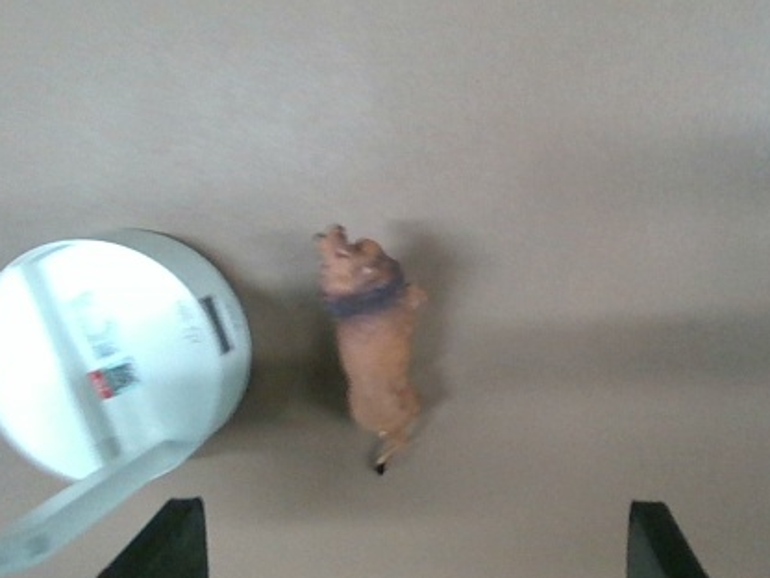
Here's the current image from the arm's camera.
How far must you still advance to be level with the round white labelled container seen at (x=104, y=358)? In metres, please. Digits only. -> 0.15
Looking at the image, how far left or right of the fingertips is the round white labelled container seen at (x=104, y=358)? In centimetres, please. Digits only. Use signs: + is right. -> -15
